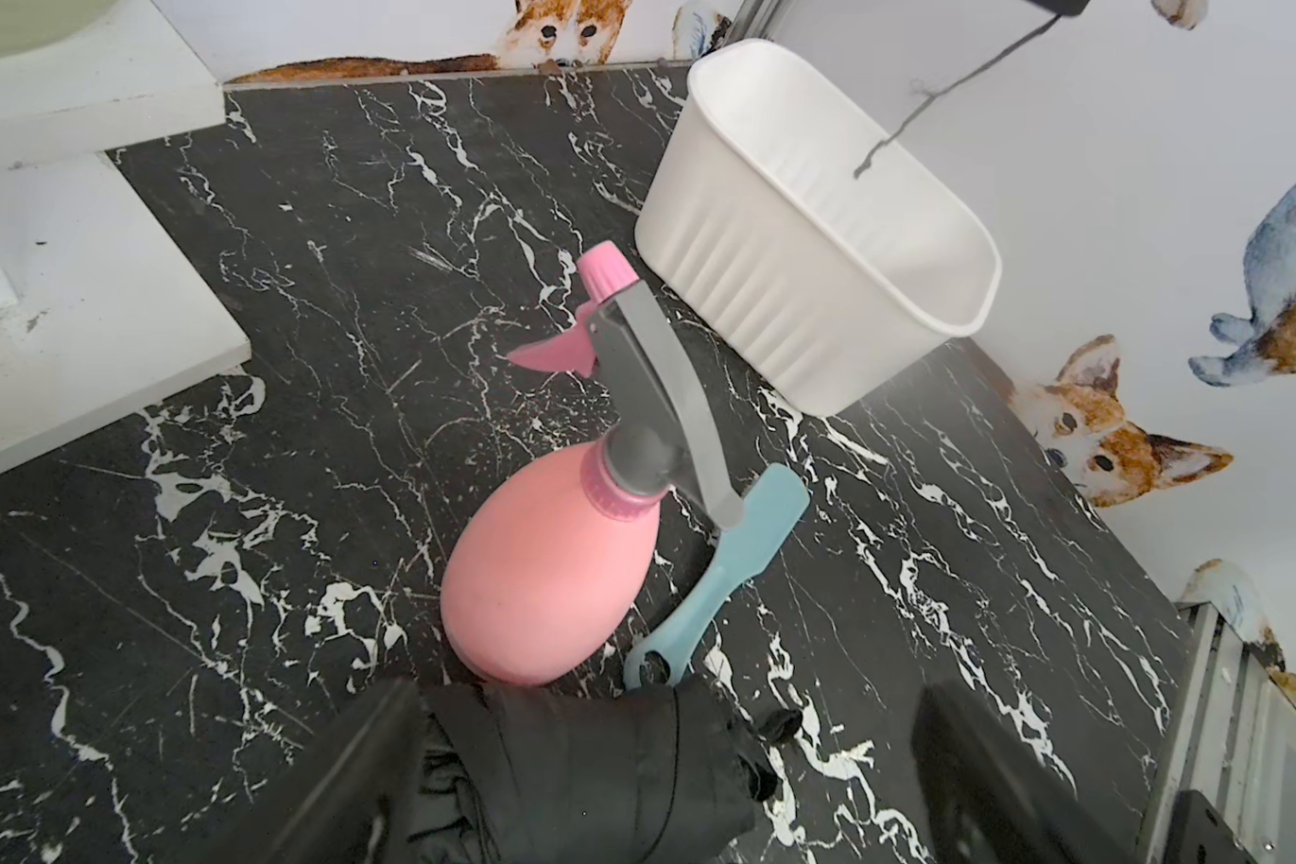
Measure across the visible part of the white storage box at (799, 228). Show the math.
Actual size ~ 20.7 cm
Edge pixels: (681, 114), (927, 352)
Apparent size = sqrt((927 - 681)**2 + (352 - 114)**2) = 342 px
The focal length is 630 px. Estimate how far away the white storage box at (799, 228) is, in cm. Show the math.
Distance from the camera = focal length * actual size / apparent size = 630 * 20.7 / 342 = 38.1 cm
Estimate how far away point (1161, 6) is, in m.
0.503
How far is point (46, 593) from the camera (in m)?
0.246
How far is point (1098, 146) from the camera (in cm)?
55.7
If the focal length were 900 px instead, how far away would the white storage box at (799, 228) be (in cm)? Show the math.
Distance from the camera = focal length * actual size / apparent size = 900 * 20.7 / 342 = 54.5 cm
